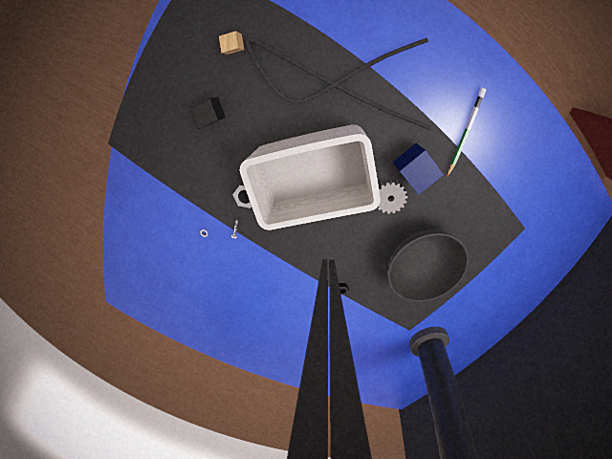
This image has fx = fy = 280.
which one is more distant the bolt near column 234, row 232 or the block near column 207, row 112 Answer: The bolt.
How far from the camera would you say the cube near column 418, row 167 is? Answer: About 12.4 inches.
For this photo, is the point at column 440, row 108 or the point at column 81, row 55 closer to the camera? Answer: The point at column 440, row 108.
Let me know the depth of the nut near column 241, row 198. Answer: About 15.5 inches.
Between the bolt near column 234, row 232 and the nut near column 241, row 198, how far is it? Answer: About 2.5 inches.
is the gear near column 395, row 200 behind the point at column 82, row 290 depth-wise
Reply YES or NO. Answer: NO.
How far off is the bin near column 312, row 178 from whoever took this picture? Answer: About 14.8 inches.
